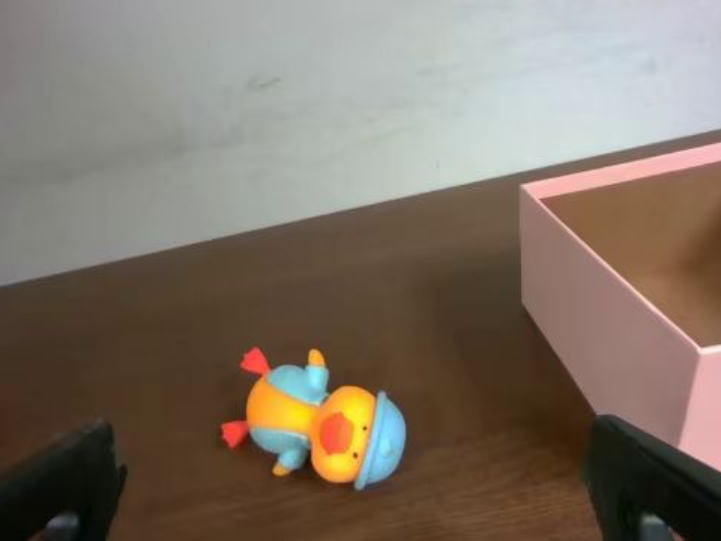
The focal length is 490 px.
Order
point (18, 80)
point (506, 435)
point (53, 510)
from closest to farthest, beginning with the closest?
1. point (53, 510)
2. point (506, 435)
3. point (18, 80)

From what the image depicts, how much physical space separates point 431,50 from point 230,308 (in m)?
0.360

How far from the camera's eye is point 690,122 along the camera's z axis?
0.618 metres

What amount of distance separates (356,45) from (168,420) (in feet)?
1.389

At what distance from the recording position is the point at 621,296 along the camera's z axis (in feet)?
0.761

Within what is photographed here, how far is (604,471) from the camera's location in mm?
89

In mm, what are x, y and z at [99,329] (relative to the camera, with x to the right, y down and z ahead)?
(-262, 60, 486)

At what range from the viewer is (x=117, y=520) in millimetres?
288

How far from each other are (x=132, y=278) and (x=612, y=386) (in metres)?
0.517

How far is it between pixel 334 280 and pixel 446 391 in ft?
0.626

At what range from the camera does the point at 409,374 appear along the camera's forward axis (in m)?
0.347

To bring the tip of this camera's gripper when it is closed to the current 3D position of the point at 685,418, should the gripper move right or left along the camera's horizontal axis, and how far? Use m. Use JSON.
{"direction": "right", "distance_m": 0.138}

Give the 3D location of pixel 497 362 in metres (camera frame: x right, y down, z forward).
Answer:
(0.096, 0.064, 0.341)

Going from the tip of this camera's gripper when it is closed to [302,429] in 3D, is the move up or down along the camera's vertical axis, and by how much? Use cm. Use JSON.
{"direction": "down", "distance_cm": 5.6}

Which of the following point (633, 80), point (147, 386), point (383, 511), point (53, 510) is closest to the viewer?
point (53, 510)

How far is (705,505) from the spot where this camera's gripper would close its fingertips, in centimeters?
5.6

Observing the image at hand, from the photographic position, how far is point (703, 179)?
34.2 centimetres

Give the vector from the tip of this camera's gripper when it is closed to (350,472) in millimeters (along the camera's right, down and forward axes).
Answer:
(-4, 76, 169)

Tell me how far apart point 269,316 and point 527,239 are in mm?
235

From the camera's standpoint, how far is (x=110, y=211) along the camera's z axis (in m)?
0.597

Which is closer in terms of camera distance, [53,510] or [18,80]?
[53,510]

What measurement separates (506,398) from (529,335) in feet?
0.217

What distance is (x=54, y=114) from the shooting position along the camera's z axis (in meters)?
0.540

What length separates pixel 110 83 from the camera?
52.9cm

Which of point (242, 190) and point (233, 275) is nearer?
point (233, 275)

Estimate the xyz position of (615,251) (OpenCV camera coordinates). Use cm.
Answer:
(19.1, -1.4, 36.5)

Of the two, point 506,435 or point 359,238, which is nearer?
point 506,435
